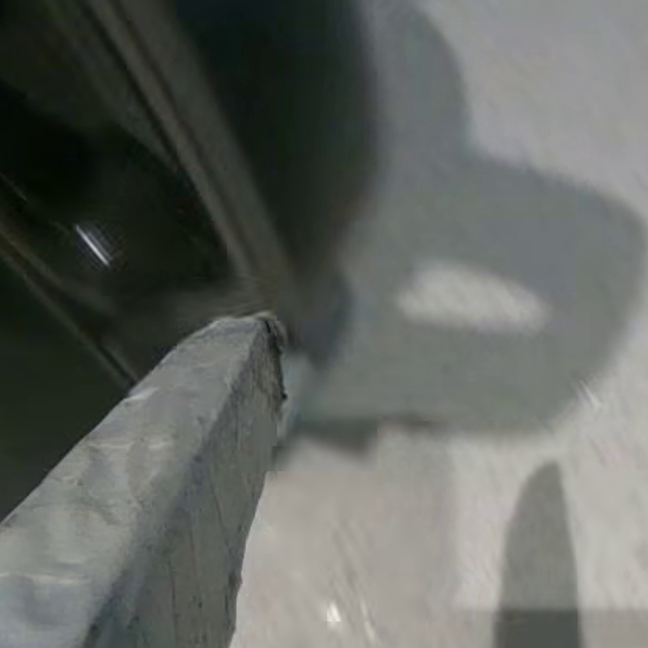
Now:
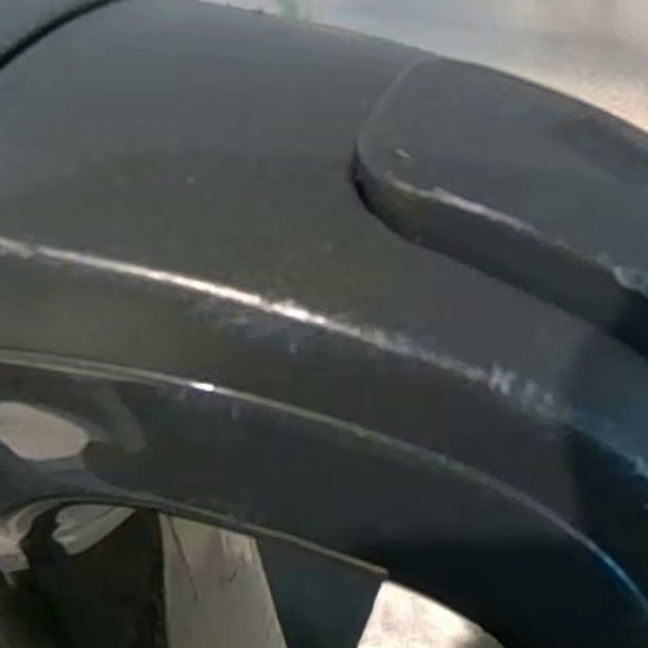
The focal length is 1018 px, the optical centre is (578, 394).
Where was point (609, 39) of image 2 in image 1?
out of view
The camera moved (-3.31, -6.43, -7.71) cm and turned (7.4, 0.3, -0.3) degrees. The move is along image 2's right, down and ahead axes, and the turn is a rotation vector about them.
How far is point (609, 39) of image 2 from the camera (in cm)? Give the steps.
In image 1: out of view, so can't triangulate
Estimated depth ≈ 42.8 cm
